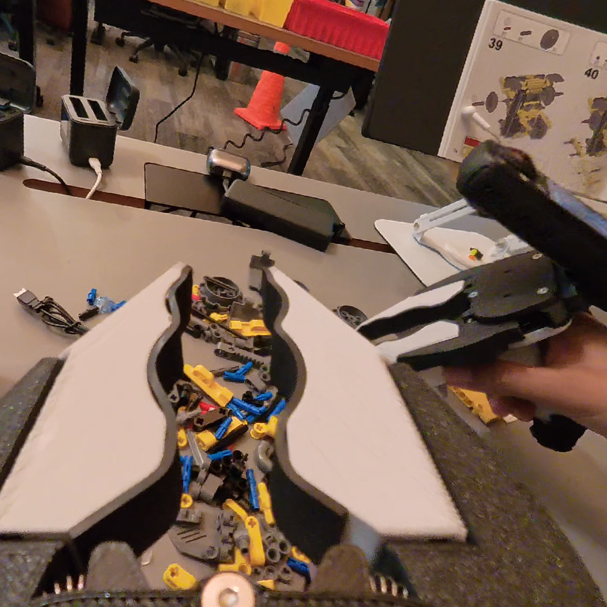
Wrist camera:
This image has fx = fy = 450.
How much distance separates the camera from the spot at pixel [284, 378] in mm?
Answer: 105 mm.
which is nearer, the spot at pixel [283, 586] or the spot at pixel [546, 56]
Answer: The spot at pixel [283, 586].
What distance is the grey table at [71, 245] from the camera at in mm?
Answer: 358 mm.
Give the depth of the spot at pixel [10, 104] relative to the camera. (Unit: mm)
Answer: 404 mm.
